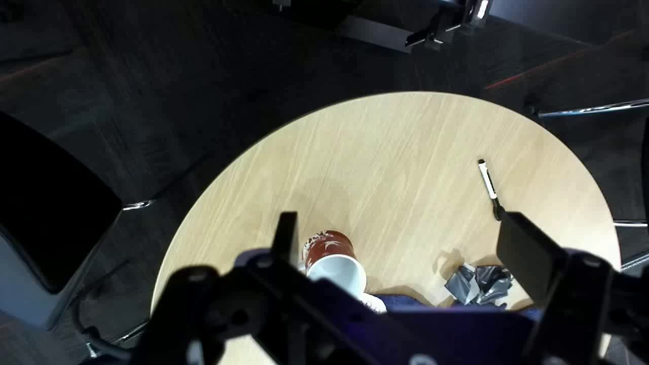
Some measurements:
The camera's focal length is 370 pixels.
For my depth test, please say which of pixel column 84, row 76 and the mug at column 332, row 259 is the farther object.
Answer: Pixel column 84, row 76
Would the marker at column 488, row 183 be more than 30 centimeters from the camera in this shot?
Answer: Yes
How far does the camera sit from the table at column 385, row 162 in centimetres?
Answer: 62.0 centimeters
Compute the depth of pixel column 321, row 185 in camera coordinates. Report lengths in centimetres.
Answer: 61.7 centimeters
In this picture, how far from the camera is pixel column 503, row 345 in centimetres?
Answer: 8.4 centimeters
Need depth of pixel column 493, row 173 from the camera. Report lengths in centimetres.
Answer: 64.9 centimeters
Where along the depth axis is pixel column 25, row 300, counting from the camera in centimetres?
Answer: 56.6 centimeters
